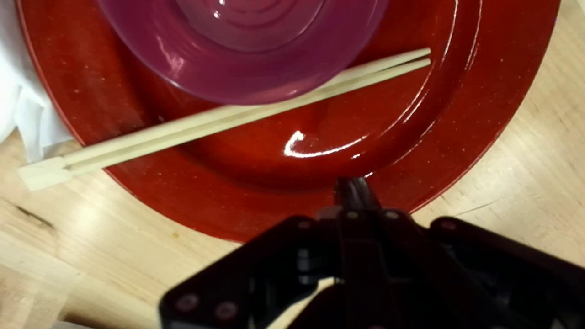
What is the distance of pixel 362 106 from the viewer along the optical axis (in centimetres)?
19.9

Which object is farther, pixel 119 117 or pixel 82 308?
pixel 82 308

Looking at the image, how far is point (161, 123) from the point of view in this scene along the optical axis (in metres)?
0.185

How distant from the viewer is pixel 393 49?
18.8 centimetres

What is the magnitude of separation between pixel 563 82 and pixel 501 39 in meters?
0.074

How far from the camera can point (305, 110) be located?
198 mm

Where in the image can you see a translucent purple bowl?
(233, 77)

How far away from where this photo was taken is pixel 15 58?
0.504 feet

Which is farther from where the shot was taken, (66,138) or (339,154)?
(339,154)

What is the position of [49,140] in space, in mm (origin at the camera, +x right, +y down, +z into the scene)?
(-124, -12, 171)

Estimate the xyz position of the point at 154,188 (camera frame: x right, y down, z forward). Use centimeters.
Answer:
(-7.7, 1.4, 18.7)

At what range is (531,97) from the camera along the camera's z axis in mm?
216

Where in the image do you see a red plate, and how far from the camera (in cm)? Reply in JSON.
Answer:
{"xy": [501, 82], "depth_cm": 18.2}

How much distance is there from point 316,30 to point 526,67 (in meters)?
0.112

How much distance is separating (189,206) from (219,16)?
4.14 inches

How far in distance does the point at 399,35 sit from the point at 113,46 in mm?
150

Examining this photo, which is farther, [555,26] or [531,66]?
[555,26]

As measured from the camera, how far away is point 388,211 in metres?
0.129

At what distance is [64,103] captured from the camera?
0.528 feet
